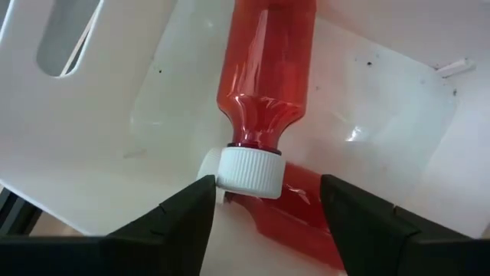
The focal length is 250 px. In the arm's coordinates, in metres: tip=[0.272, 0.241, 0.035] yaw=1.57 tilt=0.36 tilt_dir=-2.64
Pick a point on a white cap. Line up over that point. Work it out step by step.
White cap: at (249, 169)
Spot straight below the gripper: (270, 183)
Error right in the image: about -0.008 m
Error up in the image: about 0.008 m
Image right, in the arm's axes = (cos(yaw), sin(yaw)) = (cos(1.57), sin(1.57)) = (0.001, 1.000)
Image up, in the arm's axes = (-sin(yaw), cos(yaw)) = (-1.000, 0.001)
Move = error right * image right + error up * image up = -0.008 * (0.001, 1.000) + 0.008 * (-1.000, 0.001) = (-0.008, -0.008) m
New position = tip + move = (0.272, 0.241) + (-0.008, -0.008) = (0.264, 0.233) m
Length of the move = sqrt((-0.008)^2 + (-0.008)^2) = 0.011 m
Lined up to begin with (within 0.02 m)? 0.011 < 0.02, so yes
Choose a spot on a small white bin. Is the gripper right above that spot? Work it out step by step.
Small white bin: at (383, 115)
Spot straight below the gripper: (270, 183)
Error right in the image: about 0.061 m
Error up in the image: about 0.032 m
Image right, in the arm's axes = (cos(yaw), sin(yaw)) = (cos(1.57), sin(1.57)) = (0.001, 1.000)
Image up, in the arm's axes = (-sin(yaw), cos(yaw)) = (-1.000, 0.001)
Move = error right * image right + error up * image up = 0.061 * (0.001, 1.000) + 0.032 * (-1.000, 0.001) = (-0.032, 0.061) m
New position = tip + move = (0.272, 0.241) + (-0.032, 0.061) = (0.240, 0.302) m
Length of the move = sqrt((-0.032)^2 + 0.061^2) = 0.069 m
Lined up (within 0.02 m)? 0.069 >= 0.02, so no
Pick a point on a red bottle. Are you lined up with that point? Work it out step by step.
Red bottle: at (263, 69)
Spot straight below the gripper: (270, 183)
Error right in the image: about -0.003 m
Error up in the image: about 0.052 m
Image right, in the arm's axes = (cos(yaw), sin(yaw)) = (cos(1.57), sin(1.57)) = (0.001, 1.000)
Image up, in the arm's axes = (-sin(yaw), cos(yaw)) = (-1.000, 0.001)
Move = error right * image right + error up * image up = -0.003 * (0.001, 1.000) + 0.052 * (-1.000, 0.001) = (-0.052, -0.003) m
New position = tip + move = (0.272, 0.241) + (-0.052, -0.003) = (0.220, 0.238) m
Length of the move = sqrt((-0.052)^2 + (-0.003)^2) = 0.052 m
Lined up (within 0.02 m)? 0.052 >= 0.02, so no
